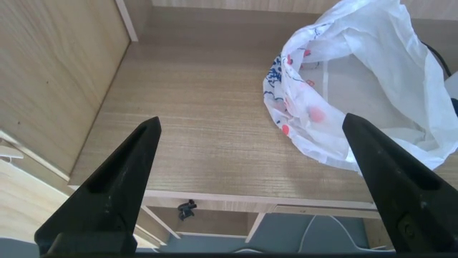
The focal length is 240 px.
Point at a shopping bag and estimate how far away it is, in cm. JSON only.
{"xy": [358, 93], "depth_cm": 42.0}
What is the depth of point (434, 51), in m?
0.485
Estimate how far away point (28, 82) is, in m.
0.254
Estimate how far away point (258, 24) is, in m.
0.526
